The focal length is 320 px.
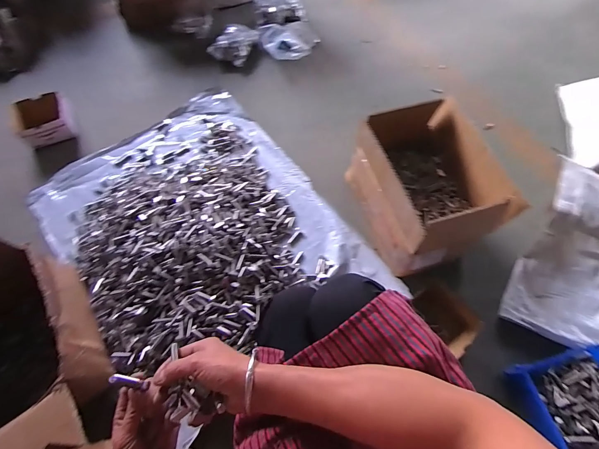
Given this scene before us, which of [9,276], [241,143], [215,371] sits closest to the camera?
[215,371]

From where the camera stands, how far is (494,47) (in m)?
1.477

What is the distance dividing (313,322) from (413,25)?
1.660 metres

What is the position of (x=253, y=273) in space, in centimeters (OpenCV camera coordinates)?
(-11.6, 12.5, 81.9)

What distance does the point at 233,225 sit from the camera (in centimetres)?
85.2

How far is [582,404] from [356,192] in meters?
0.676

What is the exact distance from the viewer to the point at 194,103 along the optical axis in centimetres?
115.7

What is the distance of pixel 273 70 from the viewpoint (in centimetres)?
125.1

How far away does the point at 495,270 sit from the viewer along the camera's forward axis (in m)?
0.850

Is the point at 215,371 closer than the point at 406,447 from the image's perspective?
No

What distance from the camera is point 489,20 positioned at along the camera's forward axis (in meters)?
1.493

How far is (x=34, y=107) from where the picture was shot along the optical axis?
1.075 m

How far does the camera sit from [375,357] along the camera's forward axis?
1.131 feet

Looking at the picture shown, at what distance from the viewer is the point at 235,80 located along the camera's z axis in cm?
123.4

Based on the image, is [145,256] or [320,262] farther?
[320,262]

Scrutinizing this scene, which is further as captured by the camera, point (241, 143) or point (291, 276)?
point (241, 143)

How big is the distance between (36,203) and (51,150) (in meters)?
0.227

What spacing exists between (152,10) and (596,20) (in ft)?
6.531

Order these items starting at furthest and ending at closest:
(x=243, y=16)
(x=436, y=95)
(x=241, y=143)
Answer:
1. (x=243, y=16)
2. (x=436, y=95)
3. (x=241, y=143)

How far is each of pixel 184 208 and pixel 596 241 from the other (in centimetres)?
110.4

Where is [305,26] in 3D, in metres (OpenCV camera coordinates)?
(0.029, -0.880, 1.431)

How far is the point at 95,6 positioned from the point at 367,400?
2.118 m

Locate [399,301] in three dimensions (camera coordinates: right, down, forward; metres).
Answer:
(0.118, 0.091, 0.382)
